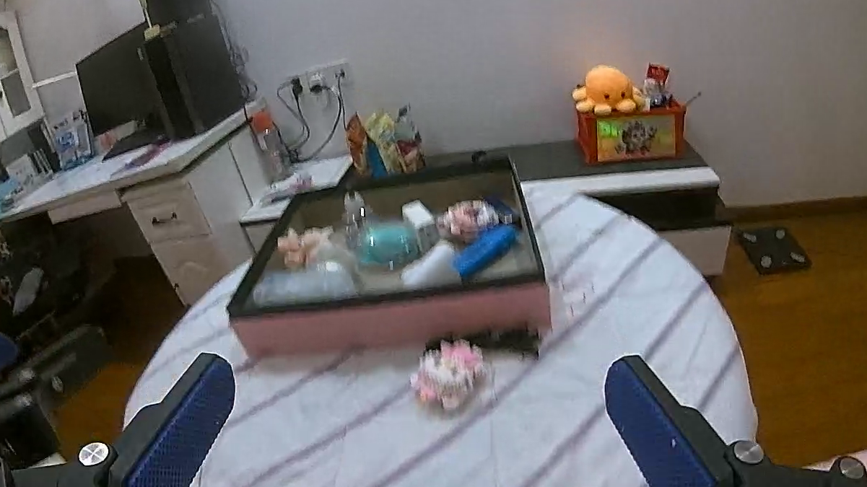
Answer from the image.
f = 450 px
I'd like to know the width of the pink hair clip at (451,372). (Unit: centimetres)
4.6 centimetres

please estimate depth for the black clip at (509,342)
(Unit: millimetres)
338 millimetres

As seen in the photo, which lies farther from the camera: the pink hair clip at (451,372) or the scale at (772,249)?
the scale

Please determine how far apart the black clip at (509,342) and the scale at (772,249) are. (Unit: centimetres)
154.5 centimetres

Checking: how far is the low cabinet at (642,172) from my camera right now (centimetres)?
115.0 centimetres

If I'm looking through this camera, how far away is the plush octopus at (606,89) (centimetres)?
113.7 centimetres

